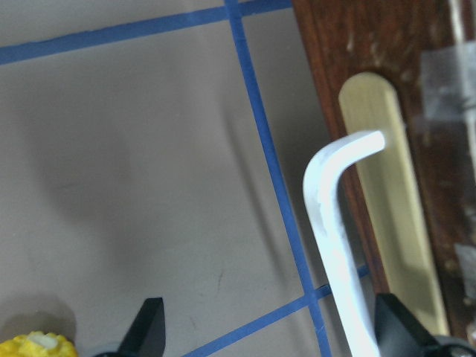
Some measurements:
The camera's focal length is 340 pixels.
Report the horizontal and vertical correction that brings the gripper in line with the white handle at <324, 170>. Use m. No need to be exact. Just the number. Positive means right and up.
0.02, 0.06
